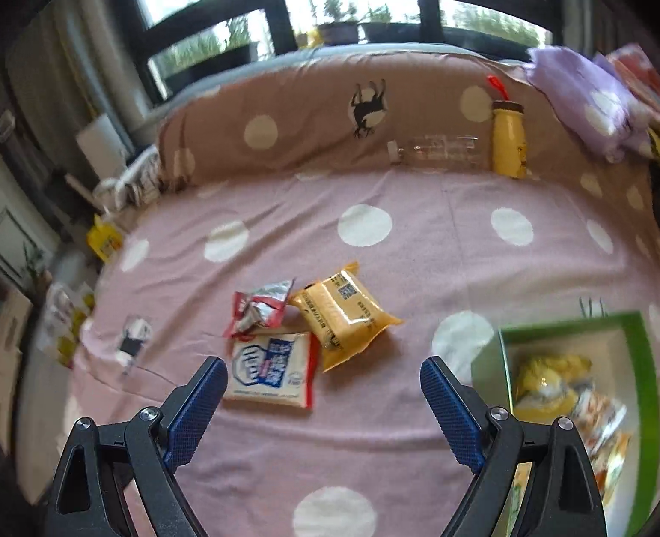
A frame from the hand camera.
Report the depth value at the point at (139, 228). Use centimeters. 44.5 centimeters, roughly.
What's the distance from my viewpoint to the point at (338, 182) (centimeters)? 40.7 centimeters or so.
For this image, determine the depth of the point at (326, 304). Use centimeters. 24.4 centimeters from the camera.
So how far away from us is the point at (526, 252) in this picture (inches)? The point at (526, 252) sits about 10.7 inches away.
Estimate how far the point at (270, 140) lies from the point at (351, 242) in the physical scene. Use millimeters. Roughly 292 millimeters in a straight line.
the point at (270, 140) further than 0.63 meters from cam No
